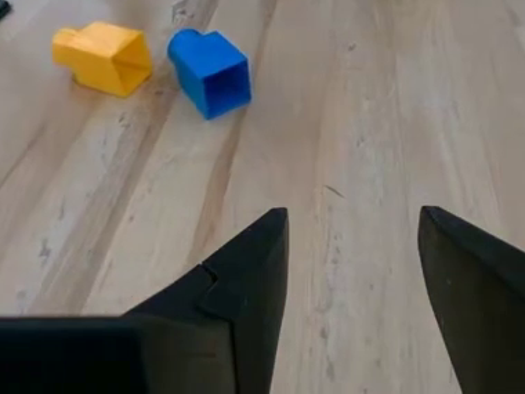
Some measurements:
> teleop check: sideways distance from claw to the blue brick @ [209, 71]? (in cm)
Maybe 6.7 cm left.
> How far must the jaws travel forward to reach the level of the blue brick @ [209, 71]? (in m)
The blue brick @ [209, 71] is 0.153 m ahead.
